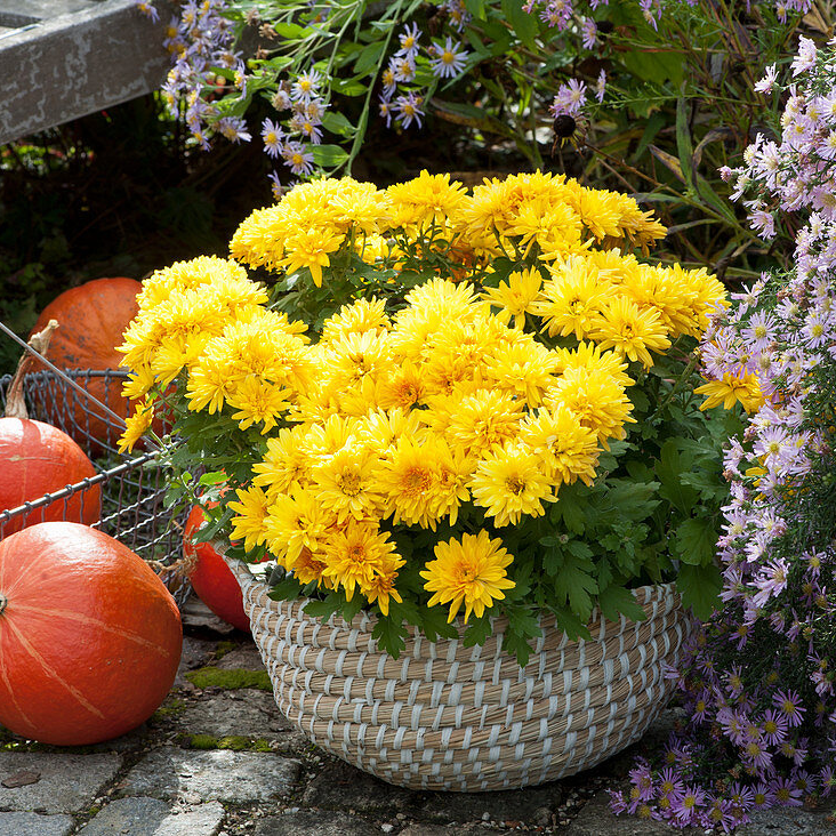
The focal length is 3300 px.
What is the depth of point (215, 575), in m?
2.247
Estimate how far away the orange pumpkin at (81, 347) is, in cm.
262.6
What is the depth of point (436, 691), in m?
1.956
